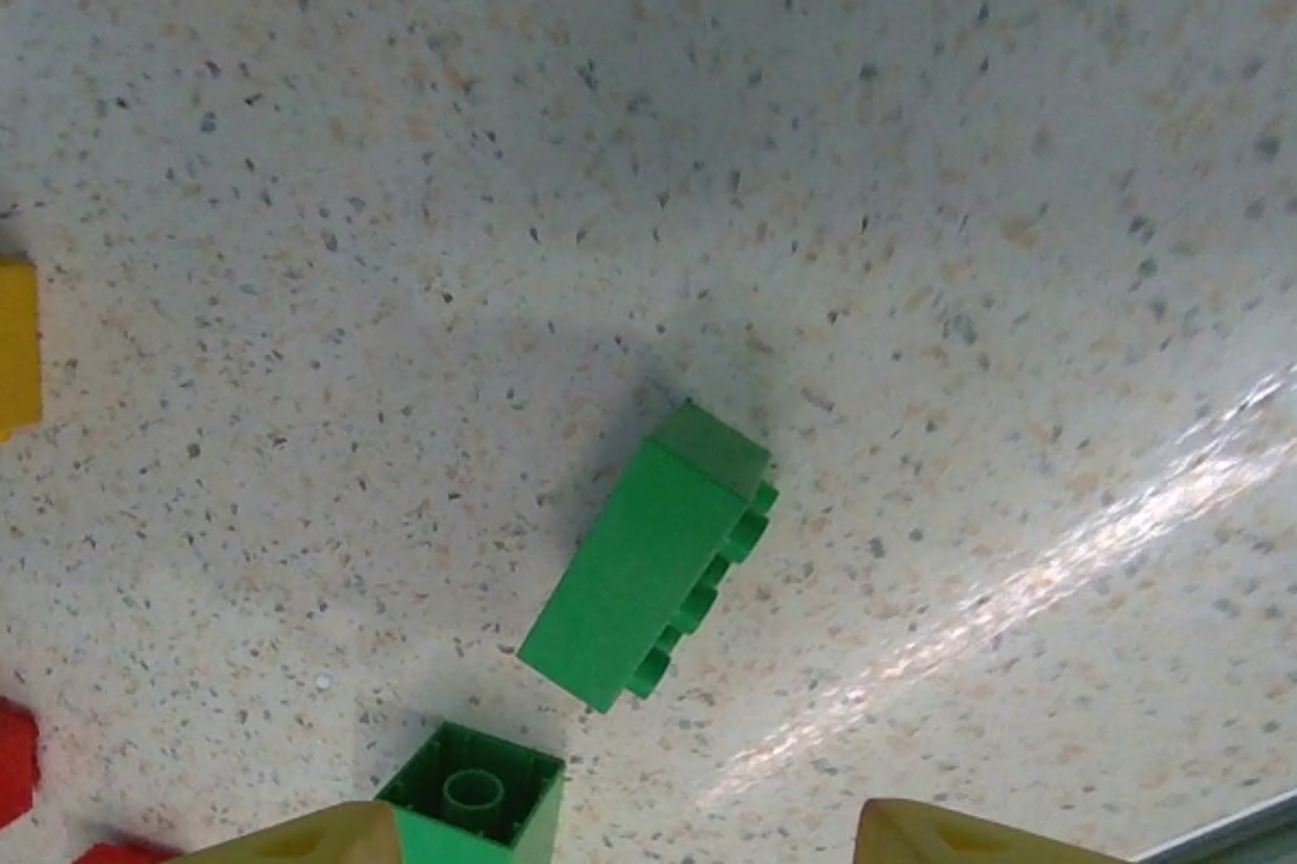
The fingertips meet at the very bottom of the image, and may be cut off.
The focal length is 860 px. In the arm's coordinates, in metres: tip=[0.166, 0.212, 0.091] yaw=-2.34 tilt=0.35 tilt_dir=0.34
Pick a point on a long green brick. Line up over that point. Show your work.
Long green brick: pixel (651, 562)
Spot straight below the gripper: (754, 587)
Gap right in the image ≈ -0.011 m
Gap up in the image ≈ 0.014 m
Image right, in the arm's axes = (cos(yaw), sin(yaw)) = (cos(-2.34), sin(-2.34)) = (-0.696, -0.718)
Image up, in the arm's axes = (-sin(yaw), cos(yaw)) = (0.718, -0.696)
Move = gap right × image right + gap up × image up = -0.011 × (-0.696, -0.718) + 0.014 × (0.718, -0.696) = (0.018, -0.002) m
Target = tip + move = (0.166, 0.212) + (0.018, -0.002) = (0.184, 0.210) m
Distance to move = √(0.018² + (-0.002)²) = 0.018 m
Already lined up (within 0.02 m)? 0.018 < 0.02, so yes
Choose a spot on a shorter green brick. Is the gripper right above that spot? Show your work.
Shorter green brick: pixel (477, 845)
Spot straight below the gripper: (754, 587)
Gap right in the image ≈ -0.047 m
Gap up in the image ≈ -0.049 m
Image right, in the arm's axes = (cos(yaw), sin(yaw)) = (cos(-2.34), sin(-2.34)) = (-0.696, -0.718)
Image up, in the arm's axes = (-sin(yaw), cos(yaw)) = (0.718, -0.696)
Move = gap right × image right + gap up × image up = -0.047 × (-0.696, -0.718) + (-0.049) × (0.718, -0.696) = (-0.002, 0.068) m
Target = tip + move = (0.166, 0.212) + (-0.002, 0.068) = (0.164, 0.280) m
Distance to move = √((-0.002)² + 0.068²) = 0.068 m
Lined up (within 0.02 m)? 0.068 ≥ 0.02, so no
